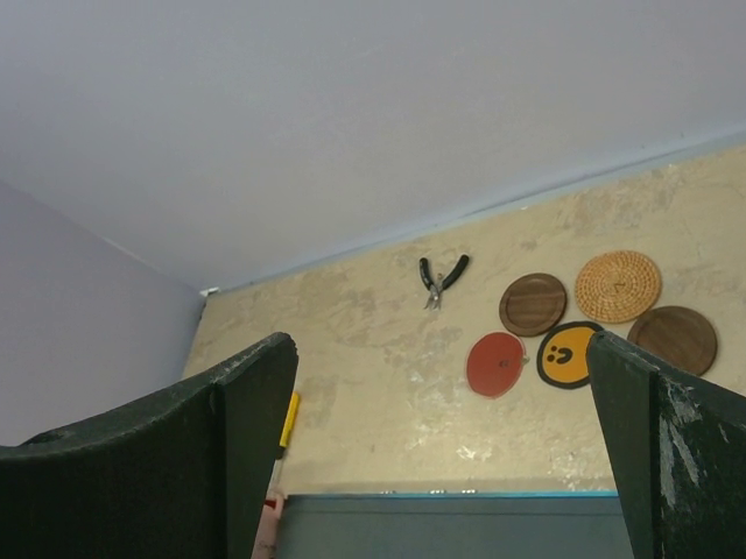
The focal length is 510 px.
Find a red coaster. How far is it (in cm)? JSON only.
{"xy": [497, 354], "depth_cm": 64.3}
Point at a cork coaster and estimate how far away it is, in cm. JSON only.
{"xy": [617, 285], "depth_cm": 60.2}
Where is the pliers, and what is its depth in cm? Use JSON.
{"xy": [438, 285], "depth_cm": 74.4}
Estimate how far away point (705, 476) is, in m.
0.083
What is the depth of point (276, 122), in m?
0.677
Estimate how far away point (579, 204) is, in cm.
69.2
